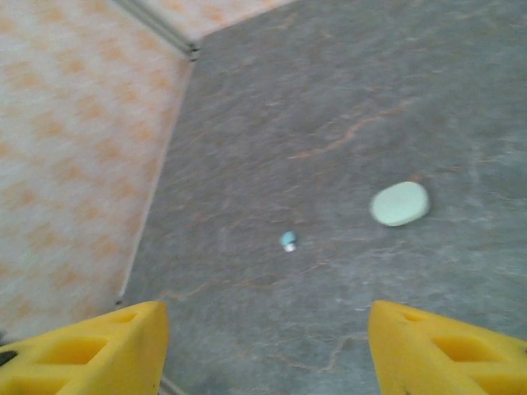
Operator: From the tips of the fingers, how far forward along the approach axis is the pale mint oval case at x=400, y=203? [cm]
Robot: 24.0 cm.
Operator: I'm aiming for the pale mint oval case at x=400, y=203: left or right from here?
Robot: Right.
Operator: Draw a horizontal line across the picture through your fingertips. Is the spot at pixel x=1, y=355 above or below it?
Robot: Below.
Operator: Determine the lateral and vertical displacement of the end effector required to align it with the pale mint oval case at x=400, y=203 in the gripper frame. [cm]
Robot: Right: 14.5 cm, down: 8.9 cm.
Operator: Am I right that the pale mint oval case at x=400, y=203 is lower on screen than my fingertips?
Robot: No.
